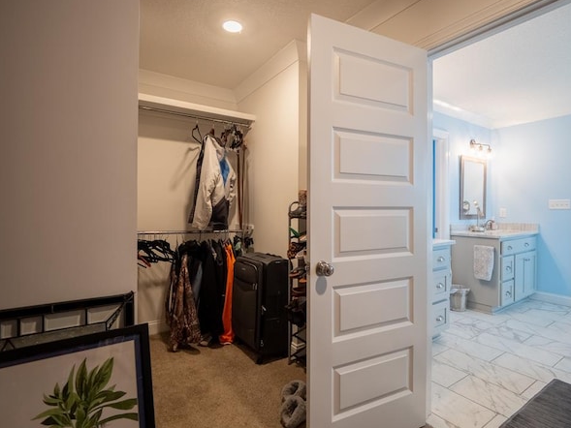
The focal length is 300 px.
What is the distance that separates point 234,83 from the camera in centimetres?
324

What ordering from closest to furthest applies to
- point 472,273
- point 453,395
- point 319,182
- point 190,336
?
1. point 319,182
2. point 453,395
3. point 190,336
4. point 472,273

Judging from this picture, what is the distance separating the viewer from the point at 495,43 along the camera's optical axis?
2.29 m

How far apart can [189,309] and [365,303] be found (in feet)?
5.69

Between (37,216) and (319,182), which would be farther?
(319,182)

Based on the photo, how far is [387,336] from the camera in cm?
151

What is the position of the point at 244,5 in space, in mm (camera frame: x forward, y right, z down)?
(1933, -260, -1344)

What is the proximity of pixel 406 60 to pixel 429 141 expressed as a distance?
1.53 ft

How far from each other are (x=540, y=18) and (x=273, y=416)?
10.2ft

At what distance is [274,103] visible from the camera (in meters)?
2.73

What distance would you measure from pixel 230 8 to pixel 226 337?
2594mm

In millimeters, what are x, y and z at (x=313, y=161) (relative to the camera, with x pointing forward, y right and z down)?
(1334, 127, -235)

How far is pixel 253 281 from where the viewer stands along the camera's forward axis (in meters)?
2.44

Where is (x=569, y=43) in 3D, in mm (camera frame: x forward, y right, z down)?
(2256, 2200, -1324)

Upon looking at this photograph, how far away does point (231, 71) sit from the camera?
2.93m

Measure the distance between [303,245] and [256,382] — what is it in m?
1.01

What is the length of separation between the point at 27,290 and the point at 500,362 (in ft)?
10.2

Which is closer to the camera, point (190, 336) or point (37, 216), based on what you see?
point (37, 216)

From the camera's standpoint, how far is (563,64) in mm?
2573

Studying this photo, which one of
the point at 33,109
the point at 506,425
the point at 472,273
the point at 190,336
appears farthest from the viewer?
the point at 472,273

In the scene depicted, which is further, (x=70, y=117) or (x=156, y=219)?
(x=156, y=219)

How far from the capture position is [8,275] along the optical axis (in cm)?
99

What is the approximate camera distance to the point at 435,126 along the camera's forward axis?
12.4 feet
